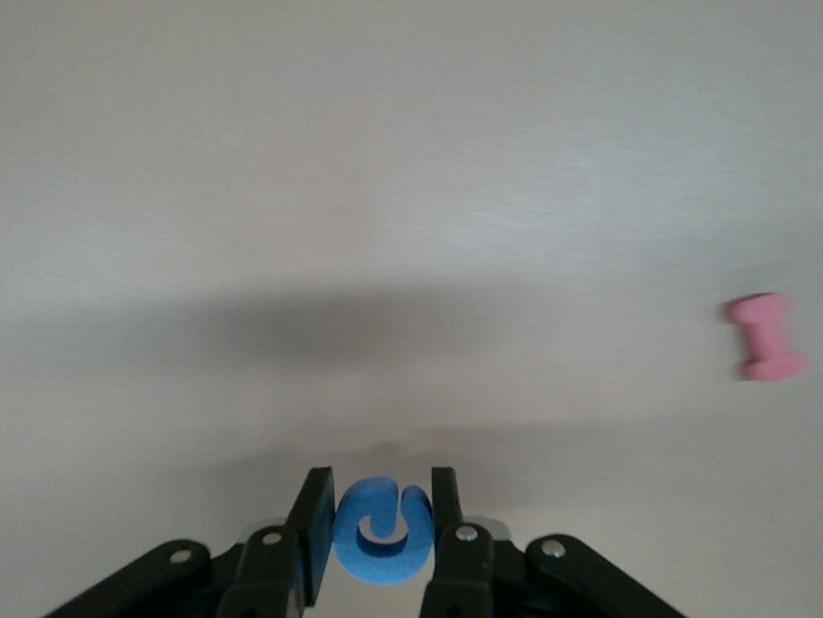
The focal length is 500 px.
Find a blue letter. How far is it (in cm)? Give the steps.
Pixel: (378, 532)
Edges: (383, 477), (383, 585)
Size in pixels = 585 − 477 = 108 px
Actual size ≈ 3.0 cm
Depth = focal length × actual size ÷ size in pixels = 500 × 3.0 ÷ 108 = 13.9 cm
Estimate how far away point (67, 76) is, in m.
0.18
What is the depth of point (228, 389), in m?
0.19
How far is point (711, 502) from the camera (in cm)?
18.7
